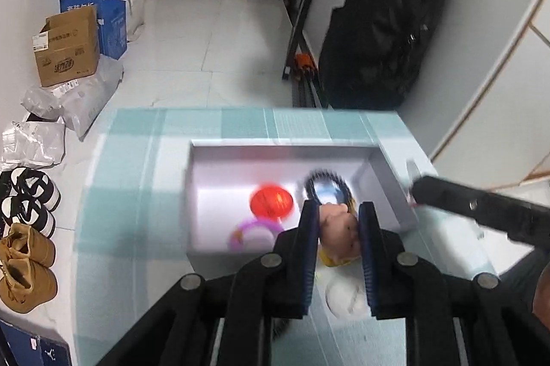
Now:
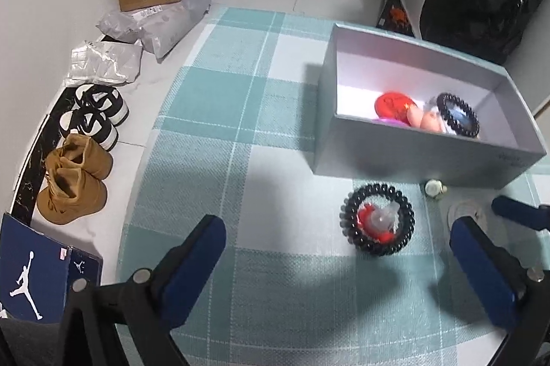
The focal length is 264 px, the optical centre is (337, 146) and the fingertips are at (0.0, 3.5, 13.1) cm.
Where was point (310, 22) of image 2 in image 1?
[188, 116]
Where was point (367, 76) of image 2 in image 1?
[233, 180]
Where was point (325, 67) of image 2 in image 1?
[185, 193]
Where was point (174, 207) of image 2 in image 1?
[102, 317]
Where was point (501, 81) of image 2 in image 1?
[373, 151]
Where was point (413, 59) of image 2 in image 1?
[277, 154]
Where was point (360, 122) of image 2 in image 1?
[214, 253]
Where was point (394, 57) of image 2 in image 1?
[253, 157]
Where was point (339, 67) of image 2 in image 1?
[200, 185]
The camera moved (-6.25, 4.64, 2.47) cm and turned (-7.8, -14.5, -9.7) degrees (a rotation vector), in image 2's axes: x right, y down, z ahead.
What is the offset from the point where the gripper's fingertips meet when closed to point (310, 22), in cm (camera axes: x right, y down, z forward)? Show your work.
Match in image 1: (188, 116)
Lens distortion: too large to triangulate
Depth ≈ 29.7 cm
Right of the camera ≈ -3.3 cm
Down from the camera ≈ -15.2 cm
From the fingertips = (right, down, depth) − fingertips = (-3.3, -15.2, 29.7) − (0.0, 3.5, 13.1) = (-3.3, -18.7, 16.6) cm
If I closed now, would that point be between the fingertips? no
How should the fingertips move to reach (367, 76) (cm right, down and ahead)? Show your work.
Match in image 1: (233, 180)
Lens distortion: too large to triangulate
Depth ≈ 23.3 cm
Right of the camera ≈ 2.8 cm
Down from the camera ≈ -6.3 cm
From the fingertips = (right, down, depth) − fingertips = (2.8, -6.3, 23.3) − (0.0, 3.5, 13.1) = (2.8, -9.8, 10.2) cm
If I closed now, would that point be between the fingertips? no
